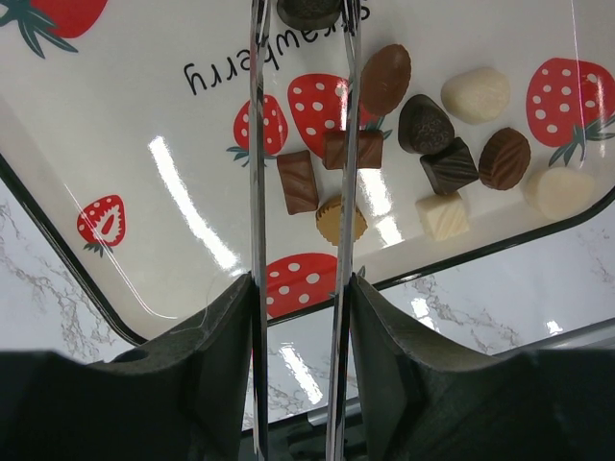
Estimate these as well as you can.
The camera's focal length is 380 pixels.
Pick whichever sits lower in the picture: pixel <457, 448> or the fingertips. Pixel <457, 448>.
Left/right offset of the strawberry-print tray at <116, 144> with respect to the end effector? Left 11.2 centimetres.
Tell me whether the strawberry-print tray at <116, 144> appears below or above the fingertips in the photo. Above.
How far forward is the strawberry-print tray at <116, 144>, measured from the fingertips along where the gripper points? 10.7 centimetres.
